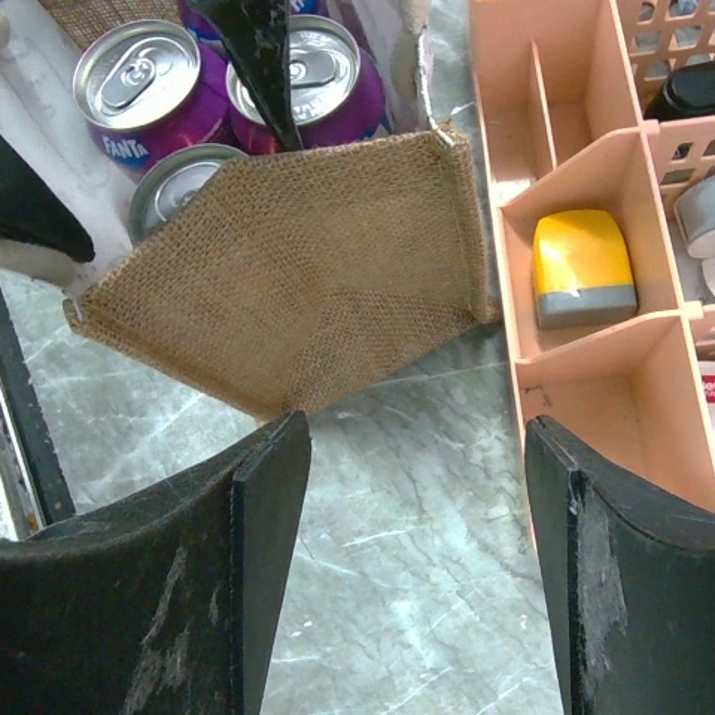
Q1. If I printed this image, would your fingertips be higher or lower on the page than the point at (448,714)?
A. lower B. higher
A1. B.

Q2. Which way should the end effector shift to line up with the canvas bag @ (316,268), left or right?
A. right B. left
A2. B.

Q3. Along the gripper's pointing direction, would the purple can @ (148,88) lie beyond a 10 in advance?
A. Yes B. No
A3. B.

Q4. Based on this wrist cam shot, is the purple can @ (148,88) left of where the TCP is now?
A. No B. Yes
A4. B.

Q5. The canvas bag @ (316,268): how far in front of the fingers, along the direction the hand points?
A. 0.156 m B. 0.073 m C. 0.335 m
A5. B.

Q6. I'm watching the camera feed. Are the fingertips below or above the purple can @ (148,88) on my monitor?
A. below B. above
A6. A.

